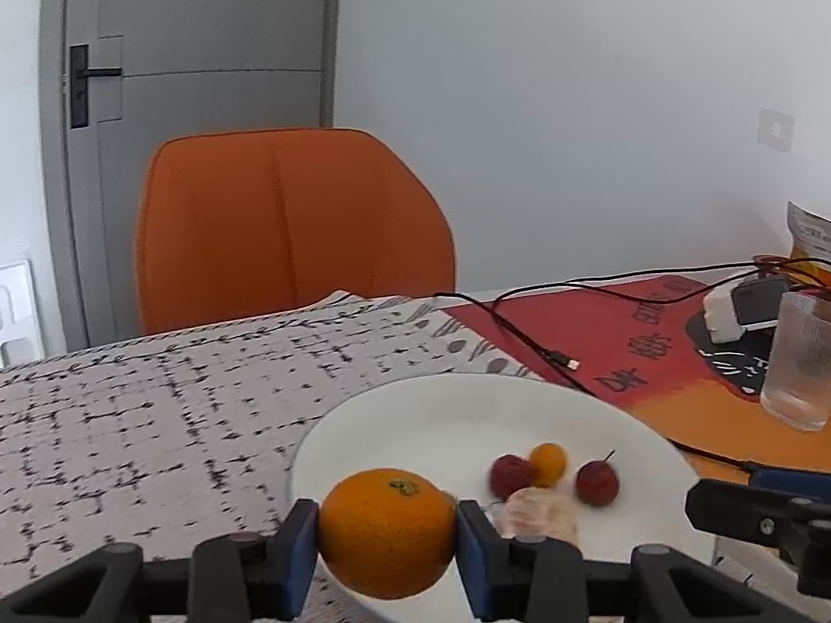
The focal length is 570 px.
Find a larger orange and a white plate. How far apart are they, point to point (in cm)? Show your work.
Larger orange: at (385, 521), depth ≈ 13.2 cm
White plate: at (443, 428), depth ≈ 32.7 cm
Difference in the image plane ≈ 3.3 cm
Depth difference = 32.7 - 13.2 = 19.5 cm
Total distance = √(difference in the image plane² + depth difference²) = √(3.3² + 19.5²) = 19.8 cm
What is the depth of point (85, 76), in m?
1.202
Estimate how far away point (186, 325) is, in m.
0.628
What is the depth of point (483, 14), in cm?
100.8
